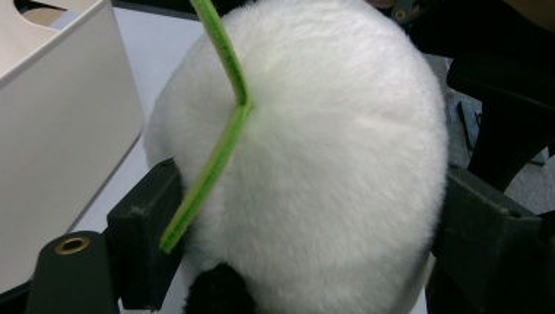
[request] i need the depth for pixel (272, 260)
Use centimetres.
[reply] ~7.2 cm
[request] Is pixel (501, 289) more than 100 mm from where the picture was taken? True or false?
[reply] False
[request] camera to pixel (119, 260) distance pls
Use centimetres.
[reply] ~6.7 cm
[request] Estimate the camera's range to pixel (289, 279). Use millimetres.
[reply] ~71 mm
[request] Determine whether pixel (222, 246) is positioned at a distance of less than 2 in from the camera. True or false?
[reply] False
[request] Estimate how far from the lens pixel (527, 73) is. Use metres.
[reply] ~0.400 m
